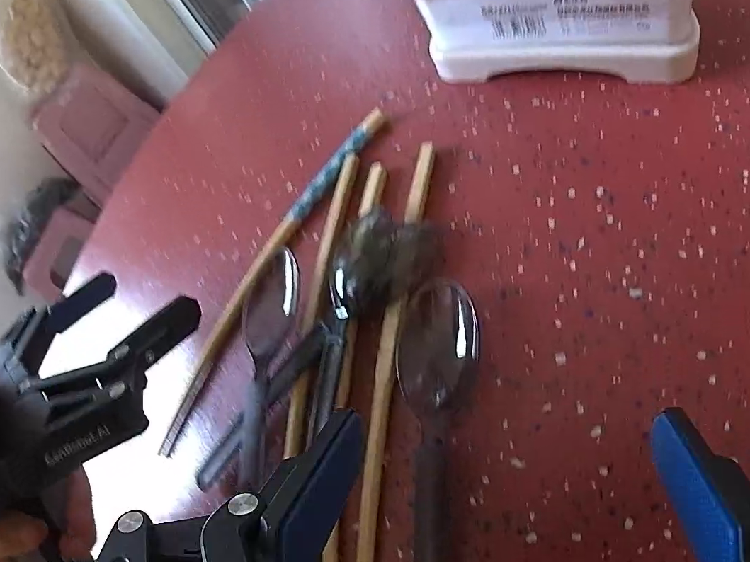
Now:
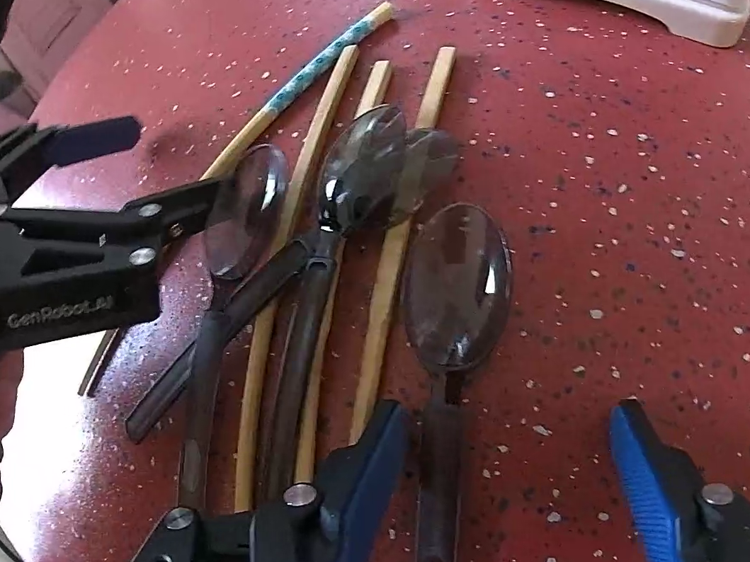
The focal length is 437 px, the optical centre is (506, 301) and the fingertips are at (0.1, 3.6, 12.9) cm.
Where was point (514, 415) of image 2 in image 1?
[494, 452]
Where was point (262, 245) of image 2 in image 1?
[295, 329]
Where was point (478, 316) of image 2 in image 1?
[453, 370]
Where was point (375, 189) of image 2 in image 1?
[374, 277]
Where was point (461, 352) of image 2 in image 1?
[439, 401]
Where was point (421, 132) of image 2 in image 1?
[408, 225]
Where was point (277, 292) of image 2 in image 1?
[307, 365]
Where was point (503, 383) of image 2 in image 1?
[483, 425]
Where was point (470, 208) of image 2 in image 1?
[441, 284]
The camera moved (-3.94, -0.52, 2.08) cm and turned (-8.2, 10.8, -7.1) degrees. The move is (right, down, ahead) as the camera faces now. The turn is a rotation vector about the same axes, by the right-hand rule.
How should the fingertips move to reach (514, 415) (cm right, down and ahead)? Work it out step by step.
Match in image 1: (494, 452)
Lens distortion: small
Corrected for the turn = (494, 452) rotated by (8.2, -10.8, 7.1) degrees = (398, 380)
Shift in x = 398 - 514 = -116 px
Pixels from centre = 398 - 506 = -108 px
Depth = (focal length · move right - pixels from centre · move ahead) / shift = (437 · (-3.94) - (-108) · 2.08) / (-116) = (-1721.78 - (-224.64)) / (-116) = -1497.14 / (-116) = 12.9 cm
Right of the camera = (x - centre x) · depth / focal length = (514 - 506) · 12.9 / 437 = 0.2 cm
Down from the camera = (y - centre y) · depth / focal length = (415 - 301) · 12.9 / 437 = 3.4 cm
Offset = (right, down, depth) - fingertips = (0.2, 3.4, 12.9) - (0.1, 3.6, 12.9) = (0.1, -0.2, 0.0) cm
Between the fingers? yes
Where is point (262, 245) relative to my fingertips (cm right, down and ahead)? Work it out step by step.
Match in image 1: (295, 329)
Lens distortion: large, but it mostly cancels out here
Corrected for the turn = (295, 329) rotated by (8.2, -10.8, 7.1) degrees = (182, 231)
Shift in x = 182 - 262 = -80 px
Pixels from centre = 182 - 506 = -324 px
Depth = (focal length · move right - pixels from centre · move ahead) / shift = (437 · (-3.94) - (-324) · 2.08) / (-80) = (-1721.78 - (-673.92)) / (-80) = -1047.86 / (-80) = 13.1 cm
Right of the camera ≈ -8.3 cm
Down from the camera ≈ -1.9 cm
Offset = (right, down, depth) - fingertips = (-8.3, -1.9, 13.1) - (0.1, 3.6, 12.9) = (-8.4, -5.5, 0.2) cm
Between the fingers? no
